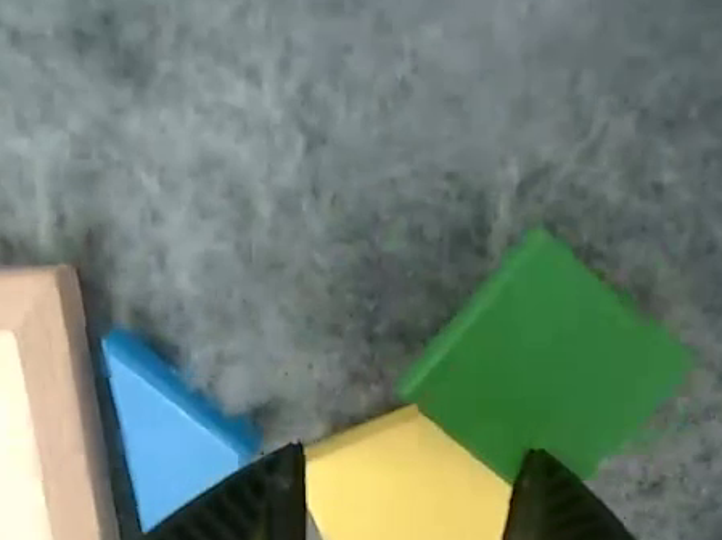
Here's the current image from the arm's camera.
If I'm looking through this camera, how far away is the green square seen at 550,354? Roughly is fine. Reply in plain English.
=> Its depth is about 5 in.
Is the green square seen at 550,354 small enough across to fit a 2 in opening?
=> yes
